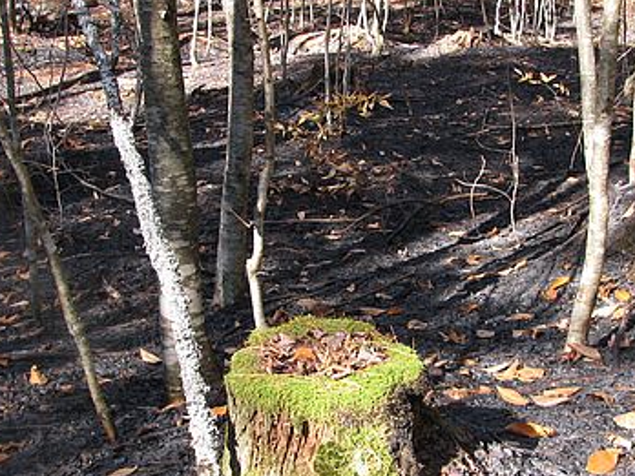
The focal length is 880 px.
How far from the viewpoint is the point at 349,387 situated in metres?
2.59

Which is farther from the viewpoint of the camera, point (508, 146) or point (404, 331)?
point (508, 146)

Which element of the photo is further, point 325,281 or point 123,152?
point 325,281

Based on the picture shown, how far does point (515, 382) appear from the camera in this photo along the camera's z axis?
13.1ft

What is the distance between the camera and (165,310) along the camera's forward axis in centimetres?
390

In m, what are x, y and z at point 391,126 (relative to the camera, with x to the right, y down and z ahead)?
(0.86, -1.30, 10.26)

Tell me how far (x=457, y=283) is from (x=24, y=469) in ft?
10.4

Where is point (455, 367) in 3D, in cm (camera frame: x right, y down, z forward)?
(68, 64, 431)

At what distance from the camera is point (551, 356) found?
4.26m

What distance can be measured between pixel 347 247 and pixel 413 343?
89.5 inches

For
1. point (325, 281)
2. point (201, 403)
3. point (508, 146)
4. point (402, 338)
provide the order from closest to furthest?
1. point (201, 403)
2. point (402, 338)
3. point (325, 281)
4. point (508, 146)

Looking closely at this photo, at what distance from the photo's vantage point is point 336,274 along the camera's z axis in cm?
642

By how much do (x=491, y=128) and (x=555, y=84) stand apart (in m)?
2.08

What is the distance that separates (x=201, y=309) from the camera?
12.2ft

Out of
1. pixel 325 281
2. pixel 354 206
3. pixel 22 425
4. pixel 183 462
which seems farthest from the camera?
pixel 354 206

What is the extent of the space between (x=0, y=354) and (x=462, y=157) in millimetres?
5453

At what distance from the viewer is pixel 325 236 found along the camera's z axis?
23.9 feet

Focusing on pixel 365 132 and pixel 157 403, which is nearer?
pixel 157 403

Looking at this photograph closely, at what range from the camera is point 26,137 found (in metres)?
10.2

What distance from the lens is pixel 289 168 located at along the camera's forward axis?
8.78 metres

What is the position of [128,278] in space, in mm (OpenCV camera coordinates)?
(-1382, 295, 6487)

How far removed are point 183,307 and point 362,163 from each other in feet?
20.6

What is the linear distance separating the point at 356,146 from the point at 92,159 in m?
2.79
